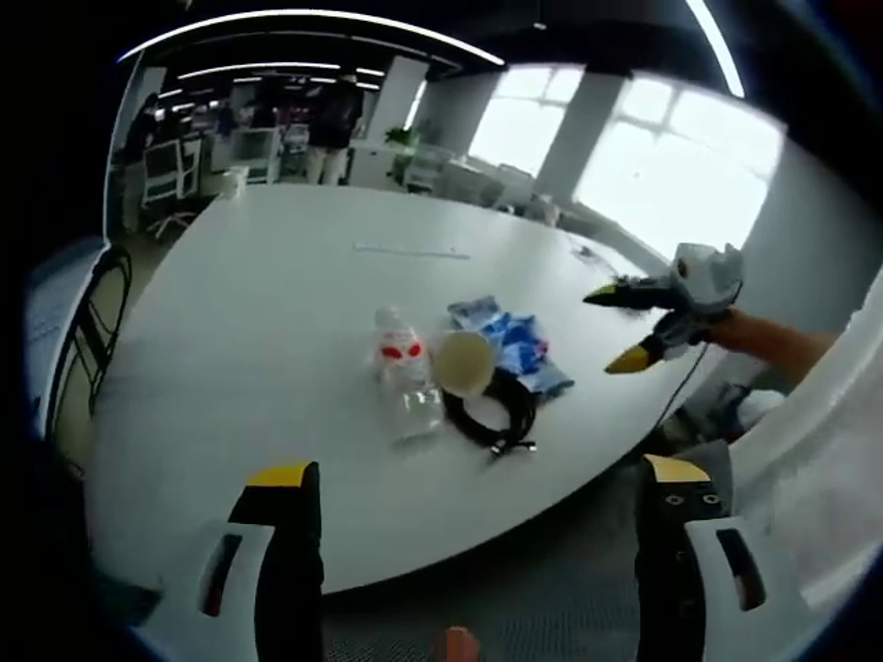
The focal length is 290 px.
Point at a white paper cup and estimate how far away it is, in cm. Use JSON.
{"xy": [467, 363], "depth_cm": 31.3}
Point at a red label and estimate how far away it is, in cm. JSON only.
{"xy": [392, 352], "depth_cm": 30.5}
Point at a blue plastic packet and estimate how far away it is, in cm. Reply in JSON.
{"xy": [520, 348], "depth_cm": 44.5}
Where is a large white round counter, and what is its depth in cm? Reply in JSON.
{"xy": [249, 317], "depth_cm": 32.3}
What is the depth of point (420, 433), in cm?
29.3
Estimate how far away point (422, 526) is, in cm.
22.1
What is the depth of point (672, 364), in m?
0.700
